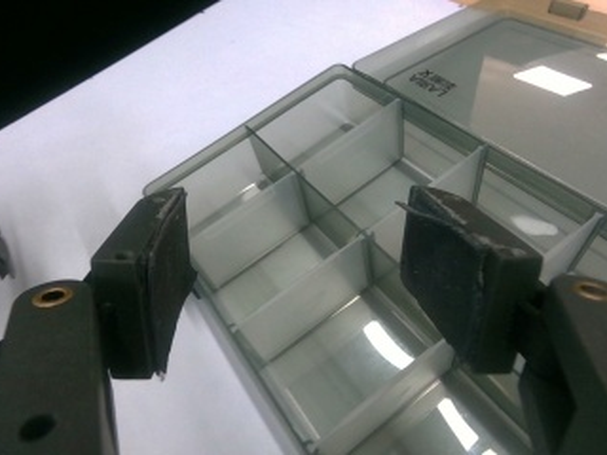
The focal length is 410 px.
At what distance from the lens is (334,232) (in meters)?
0.196

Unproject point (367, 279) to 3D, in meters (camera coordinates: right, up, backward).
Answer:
(0.028, -0.023, -0.189)

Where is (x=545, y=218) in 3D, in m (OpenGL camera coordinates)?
(0.109, 0.004, -0.197)

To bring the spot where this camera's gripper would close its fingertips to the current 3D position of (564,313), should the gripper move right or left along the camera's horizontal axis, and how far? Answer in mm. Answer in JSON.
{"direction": "right", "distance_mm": 41}

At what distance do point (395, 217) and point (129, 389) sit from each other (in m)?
0.145

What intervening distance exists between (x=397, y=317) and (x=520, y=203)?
0.269 feet

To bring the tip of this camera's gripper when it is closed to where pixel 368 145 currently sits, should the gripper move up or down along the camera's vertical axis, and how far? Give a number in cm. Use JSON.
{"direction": "up", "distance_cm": 4.8}

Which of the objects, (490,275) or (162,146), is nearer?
(490,275)

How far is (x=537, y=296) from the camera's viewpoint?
0.076m

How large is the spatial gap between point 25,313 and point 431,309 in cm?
8.0

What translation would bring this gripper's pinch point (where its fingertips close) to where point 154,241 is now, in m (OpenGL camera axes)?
(-0.027, 0.004, 0.037)

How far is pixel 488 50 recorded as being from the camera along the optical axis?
0.272m

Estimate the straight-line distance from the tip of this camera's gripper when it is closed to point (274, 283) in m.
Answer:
0.097

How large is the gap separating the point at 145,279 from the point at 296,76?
0.263m

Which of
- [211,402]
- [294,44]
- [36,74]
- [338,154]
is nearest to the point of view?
[211,402]

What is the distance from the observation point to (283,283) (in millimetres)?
206

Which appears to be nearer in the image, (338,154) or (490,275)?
(490,275)

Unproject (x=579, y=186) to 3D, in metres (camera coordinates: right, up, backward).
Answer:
(0.129, 0.019, -0.205)

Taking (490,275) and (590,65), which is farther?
(590,65)

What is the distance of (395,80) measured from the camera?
0.248 m

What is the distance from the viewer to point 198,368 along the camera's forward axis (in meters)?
0.188

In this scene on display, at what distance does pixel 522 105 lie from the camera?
9.52 inches

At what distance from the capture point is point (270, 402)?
0.440 ft

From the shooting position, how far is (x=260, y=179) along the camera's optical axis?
24.2cm

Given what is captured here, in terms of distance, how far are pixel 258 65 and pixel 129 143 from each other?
0.382 ft

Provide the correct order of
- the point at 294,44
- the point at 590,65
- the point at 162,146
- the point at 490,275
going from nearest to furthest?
1. the point at 490,275
2. the point at 590,65
3. the point at 162,146
4. the point at 294,44

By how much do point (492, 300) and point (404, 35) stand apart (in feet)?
0.902
